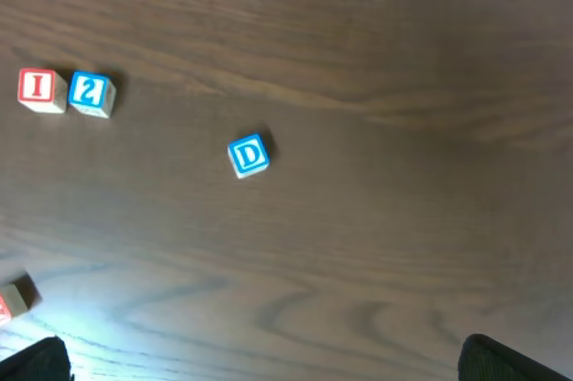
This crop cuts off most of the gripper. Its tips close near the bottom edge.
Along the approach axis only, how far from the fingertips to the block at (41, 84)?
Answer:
294 mm.
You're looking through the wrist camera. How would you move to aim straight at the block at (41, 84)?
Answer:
Left 193 mm; up 35 mm.
